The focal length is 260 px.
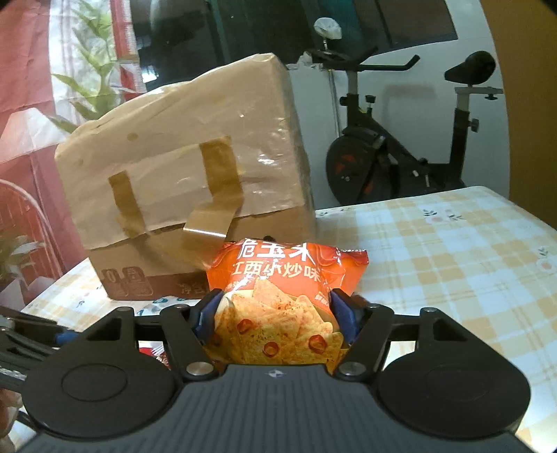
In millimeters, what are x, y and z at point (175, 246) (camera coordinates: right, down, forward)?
(-101, 17, 249)

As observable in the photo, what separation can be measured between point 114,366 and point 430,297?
0.745ft

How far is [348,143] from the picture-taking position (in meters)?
1.287

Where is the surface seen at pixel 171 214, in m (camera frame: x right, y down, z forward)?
(-0.099, -0.015, 0.233)

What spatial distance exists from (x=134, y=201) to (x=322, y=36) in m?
1.784

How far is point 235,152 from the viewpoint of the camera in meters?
0.204

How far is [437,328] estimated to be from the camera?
73mm

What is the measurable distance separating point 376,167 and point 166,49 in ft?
4.411

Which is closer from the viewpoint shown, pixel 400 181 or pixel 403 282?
pixel 403 282

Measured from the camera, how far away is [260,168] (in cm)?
20.7

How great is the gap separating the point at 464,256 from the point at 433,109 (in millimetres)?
1176

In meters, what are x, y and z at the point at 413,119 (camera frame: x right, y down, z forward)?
(0.735, -0.591, 1.157)

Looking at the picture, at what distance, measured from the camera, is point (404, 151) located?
1024mm

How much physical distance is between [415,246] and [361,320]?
224 millimetres

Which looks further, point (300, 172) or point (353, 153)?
point (353, 153)

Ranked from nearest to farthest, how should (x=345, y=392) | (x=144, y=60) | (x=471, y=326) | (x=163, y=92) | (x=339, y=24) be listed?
(x=345, y=392), (x=471, y=326), (x=163, y=92), (x=144, y=60), (x=339, y=24)

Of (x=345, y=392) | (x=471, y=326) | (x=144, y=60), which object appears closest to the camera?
(x=345, y=392)

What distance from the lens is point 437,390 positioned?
0.136ft

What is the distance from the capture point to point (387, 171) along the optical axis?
3.844ft

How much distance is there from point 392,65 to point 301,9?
0.942 meters

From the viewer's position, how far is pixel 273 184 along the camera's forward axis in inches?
8.34

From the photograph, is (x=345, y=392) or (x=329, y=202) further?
(x=329, y=202)

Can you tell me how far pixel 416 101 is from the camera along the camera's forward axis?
3.562 ft
